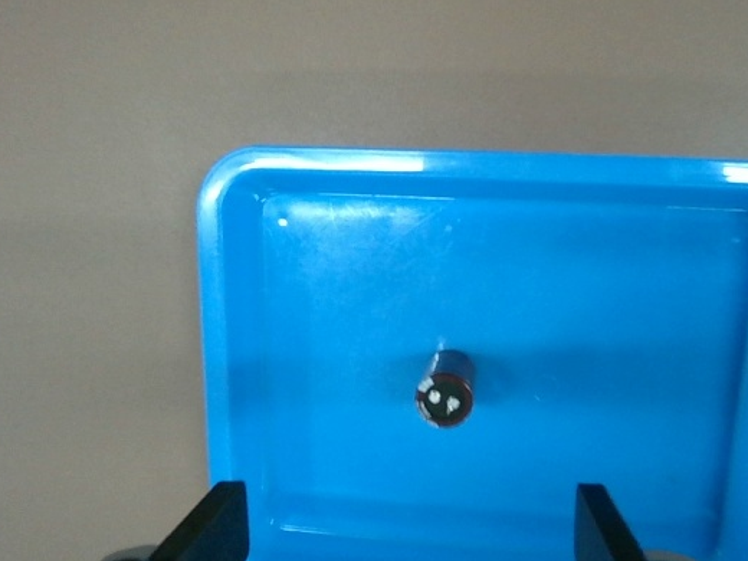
Robot, how far forward along the gripper's axis is the blue tray at (233, 384) from your fingertips?
Answer:
about 6.1 in
Gripper aimed at the capacitor at (445, 387), within 1 in? Return a boolean.
Answer:
true
left or right of the gripper, the blue tray at (233, 384)?
Answer:
left
